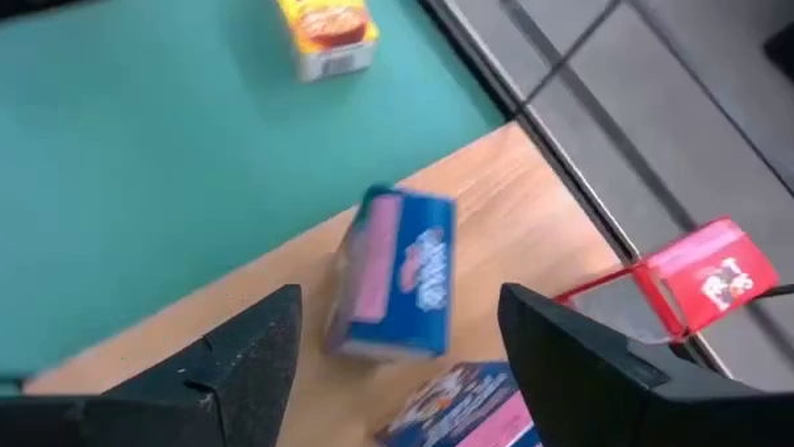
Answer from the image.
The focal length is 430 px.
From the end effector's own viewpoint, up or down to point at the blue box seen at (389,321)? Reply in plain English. To aim directly at the blue box seen at (389,321), the end effector must shift, in its own camera frame, down.
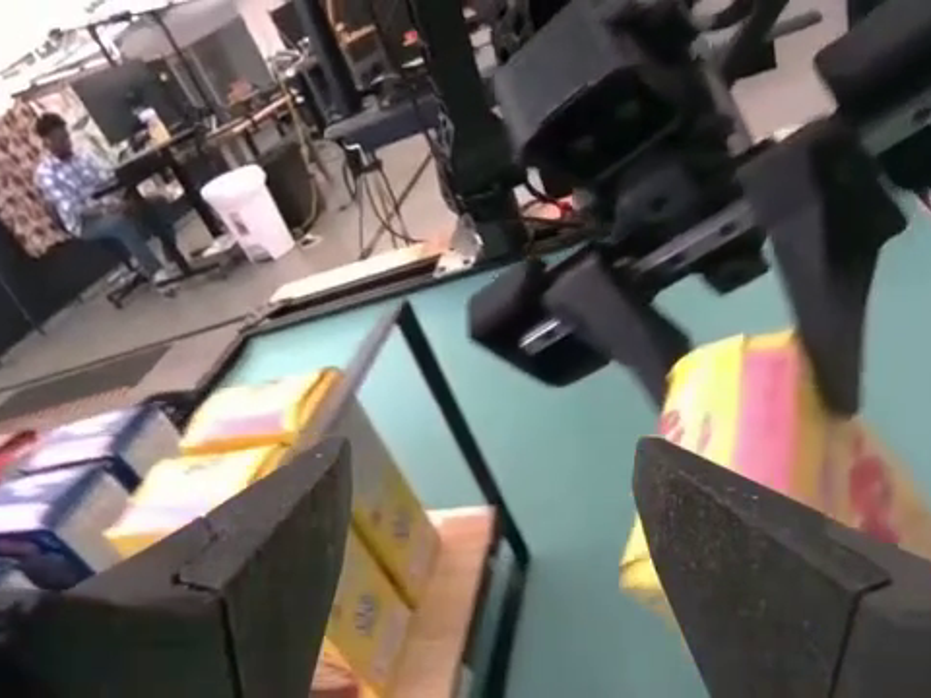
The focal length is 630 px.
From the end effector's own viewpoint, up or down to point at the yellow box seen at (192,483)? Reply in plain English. To aim directly at the yellow box seen at (192,483), the end effector must shift, in its own camera frame, down.
